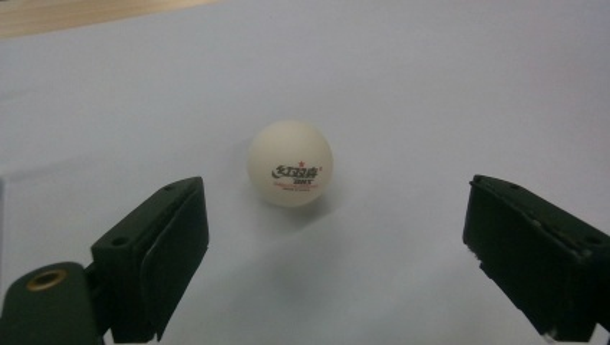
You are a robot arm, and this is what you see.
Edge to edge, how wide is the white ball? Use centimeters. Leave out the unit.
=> 3.6
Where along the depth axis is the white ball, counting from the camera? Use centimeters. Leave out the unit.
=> 12.8
